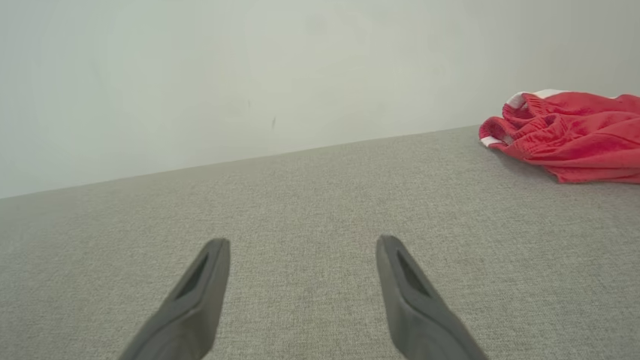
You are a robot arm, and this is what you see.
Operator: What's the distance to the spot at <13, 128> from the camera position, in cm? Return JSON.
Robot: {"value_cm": 67.3}
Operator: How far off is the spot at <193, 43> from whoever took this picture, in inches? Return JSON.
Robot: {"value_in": 23.9}
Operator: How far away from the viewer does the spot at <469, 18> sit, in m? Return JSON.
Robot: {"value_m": 0.573}
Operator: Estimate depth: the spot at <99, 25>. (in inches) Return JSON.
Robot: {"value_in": 23.7}
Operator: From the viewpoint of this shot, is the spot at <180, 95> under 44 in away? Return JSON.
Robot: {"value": true}
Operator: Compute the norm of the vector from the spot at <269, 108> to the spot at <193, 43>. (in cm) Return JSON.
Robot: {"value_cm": 15.0}
